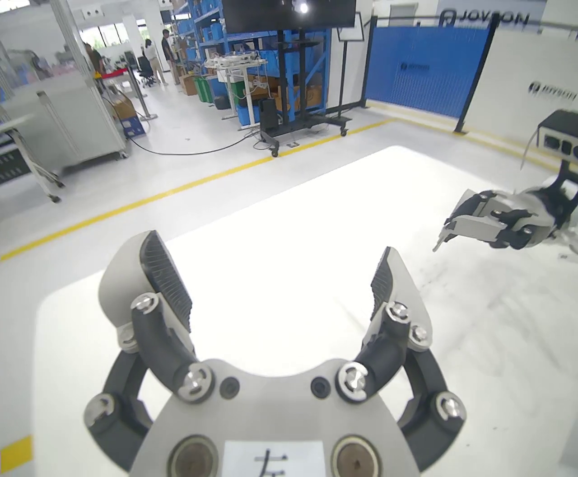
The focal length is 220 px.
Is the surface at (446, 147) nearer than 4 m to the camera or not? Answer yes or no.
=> Yes.
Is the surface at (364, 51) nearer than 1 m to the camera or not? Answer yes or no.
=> No.
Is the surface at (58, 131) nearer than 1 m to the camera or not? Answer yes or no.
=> No.
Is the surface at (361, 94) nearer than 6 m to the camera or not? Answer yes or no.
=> Yes.
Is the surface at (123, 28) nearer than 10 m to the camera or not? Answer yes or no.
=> Yes.
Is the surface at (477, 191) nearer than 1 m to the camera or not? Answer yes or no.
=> Yes.
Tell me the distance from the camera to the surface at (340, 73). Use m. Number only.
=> 2.84
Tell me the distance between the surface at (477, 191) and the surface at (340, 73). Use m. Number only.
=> 3.17
